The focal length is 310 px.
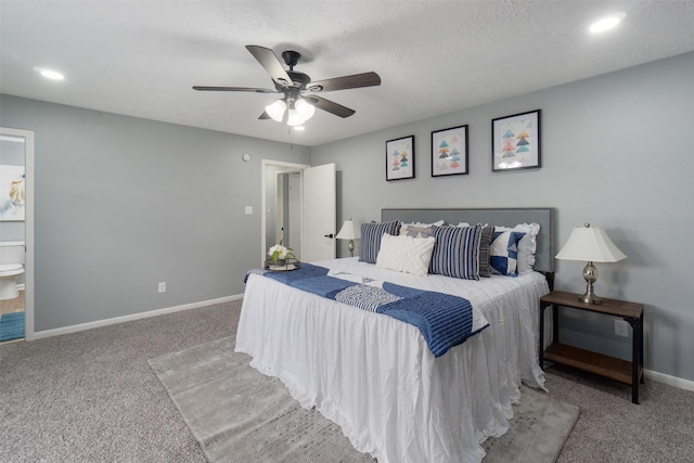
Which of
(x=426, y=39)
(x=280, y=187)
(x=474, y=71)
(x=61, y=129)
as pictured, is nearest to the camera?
(x=426, y=39)

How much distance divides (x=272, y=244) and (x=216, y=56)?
429cm

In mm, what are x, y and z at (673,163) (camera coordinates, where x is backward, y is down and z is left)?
(-2240, -493, -2360)

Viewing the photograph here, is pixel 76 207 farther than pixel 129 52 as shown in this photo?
Yes

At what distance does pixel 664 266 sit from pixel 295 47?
3.09m

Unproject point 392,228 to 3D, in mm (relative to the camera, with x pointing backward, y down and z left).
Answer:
(-3383, -35, -491)

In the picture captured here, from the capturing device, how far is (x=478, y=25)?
1.88 m

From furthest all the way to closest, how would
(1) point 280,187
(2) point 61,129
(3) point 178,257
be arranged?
1. (1) point 280,187
2. (3) point 178,257
3. (2) point 61,129

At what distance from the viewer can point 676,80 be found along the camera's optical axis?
223 cm

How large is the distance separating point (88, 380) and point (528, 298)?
3444 mm

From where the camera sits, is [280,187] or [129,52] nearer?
[129,52]

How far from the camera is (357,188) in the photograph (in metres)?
4.60

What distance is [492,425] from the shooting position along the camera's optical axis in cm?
178

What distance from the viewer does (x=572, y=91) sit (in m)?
2.67

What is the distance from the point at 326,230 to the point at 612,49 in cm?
364

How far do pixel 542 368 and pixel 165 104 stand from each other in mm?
4294

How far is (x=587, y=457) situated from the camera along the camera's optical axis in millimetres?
1615

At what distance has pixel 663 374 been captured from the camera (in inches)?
91.5

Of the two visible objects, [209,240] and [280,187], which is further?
[280,187]

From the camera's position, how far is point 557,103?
274 cm

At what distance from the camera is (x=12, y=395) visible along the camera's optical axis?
2.18m

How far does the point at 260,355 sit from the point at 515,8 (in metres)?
2.95

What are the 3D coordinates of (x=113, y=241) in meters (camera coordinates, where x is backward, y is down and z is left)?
(-3.56, 0.11, 2.68)
